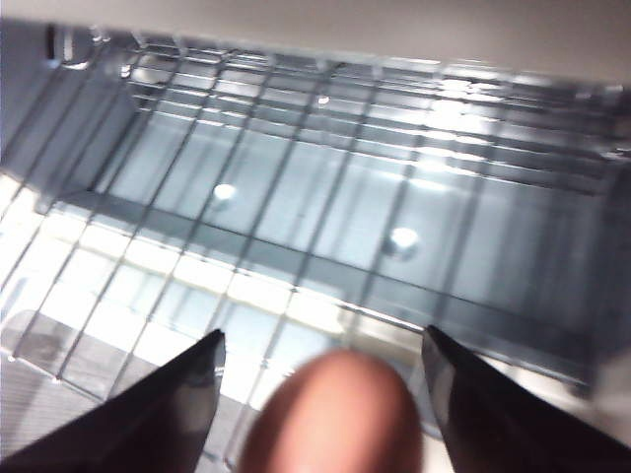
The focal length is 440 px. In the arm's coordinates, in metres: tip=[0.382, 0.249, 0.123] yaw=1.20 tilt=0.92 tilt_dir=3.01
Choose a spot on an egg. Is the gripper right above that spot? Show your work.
Egg: at (335, 415)
Where the gripper would land: (329, 343)
Gap right in the image ≈ 0.004 m
Gap up in the image ≈ -0.021 m
Image right, in the arm's axes = (cos(yaw), sin(yaw)) = (cos(1.20), sin(1.20)) = (0.362, 0.932)
Image up, in the arm's axes = (-sin(yaw), cos(yaw)) = (-0.932, 0.362)
Move = gap right · image right + gap up · image up = 0.004 · (0.362, 0.932) + (-0.021) · (-0.932, 0.362) = (0.021, -0.004) m
New position = tip + move = (0.382, 0.249) + (0.021, -0.004) = (0.403, 0.245) m
Distance to move = √(0.021² + (-0.004)²) = 0.021 m
Lined up (within 0.02 m)? 0.021 ≥ 0.02, so no
